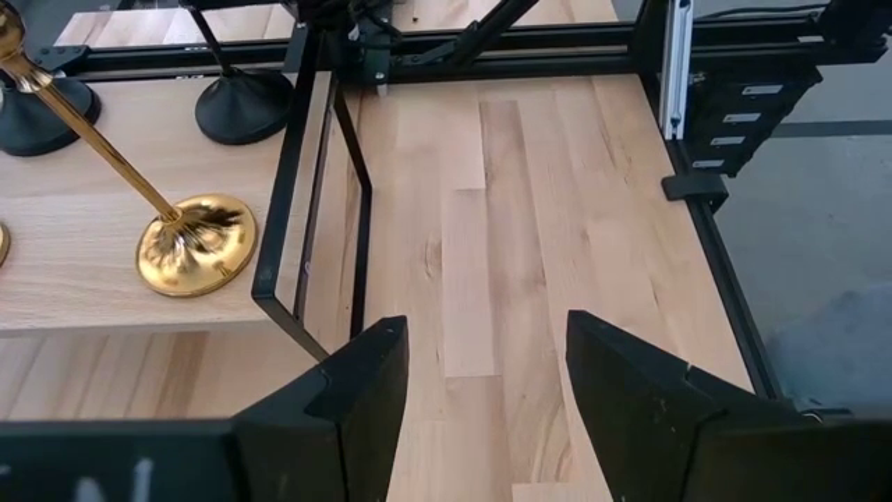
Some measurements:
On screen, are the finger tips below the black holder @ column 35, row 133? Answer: Yes.
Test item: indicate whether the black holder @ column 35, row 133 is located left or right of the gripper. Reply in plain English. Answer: With respect to the fingers, the black holder @ column 35, row 133 is located on the left.
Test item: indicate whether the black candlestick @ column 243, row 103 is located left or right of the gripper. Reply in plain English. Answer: With respect to the fingers, the black candlestick @ column 243, row 103 is located on the left.
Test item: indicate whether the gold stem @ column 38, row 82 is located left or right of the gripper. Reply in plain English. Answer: With respect to the fingers, the gold stem @ column 38, row 82 is located on the left.
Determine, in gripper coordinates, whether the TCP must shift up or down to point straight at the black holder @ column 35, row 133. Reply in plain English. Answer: In the gripper frame, the vertical direction toward the black holder @ column 35, row 133 is up.
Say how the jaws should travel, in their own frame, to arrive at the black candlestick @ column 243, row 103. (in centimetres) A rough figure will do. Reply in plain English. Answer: The TCP reaches the black candlestick @ column 243, row 103 after a tool-frame translation of 15 centimetres left, 5 centimetres up and 22 centimetres forward.
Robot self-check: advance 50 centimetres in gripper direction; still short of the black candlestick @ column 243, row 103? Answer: No
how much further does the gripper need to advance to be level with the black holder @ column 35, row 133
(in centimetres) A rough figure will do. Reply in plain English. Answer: Ignoring sideways offset, the black holder @ column 35, row 133 is ahead of the fingertips along the gripper's pointing direction by 21 centimetres.
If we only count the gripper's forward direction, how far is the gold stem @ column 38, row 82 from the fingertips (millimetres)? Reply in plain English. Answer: The axial distance from the jaws to the gold stem @ column 38, row 82 is 70 millimetres.
